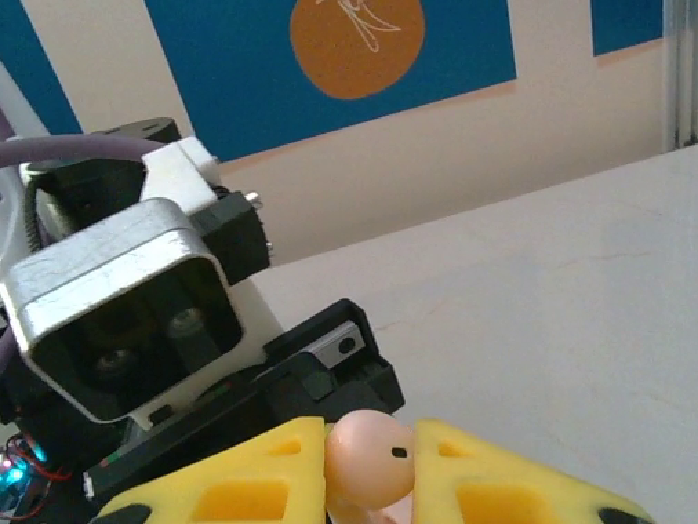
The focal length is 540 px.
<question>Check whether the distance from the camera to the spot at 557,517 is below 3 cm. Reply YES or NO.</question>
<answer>NO</answer>
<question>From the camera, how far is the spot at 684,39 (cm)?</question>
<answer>67.9 cm</answer>
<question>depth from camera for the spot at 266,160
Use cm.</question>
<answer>68.6 cm</answer>
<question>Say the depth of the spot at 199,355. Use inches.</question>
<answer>5.4 in</answer>
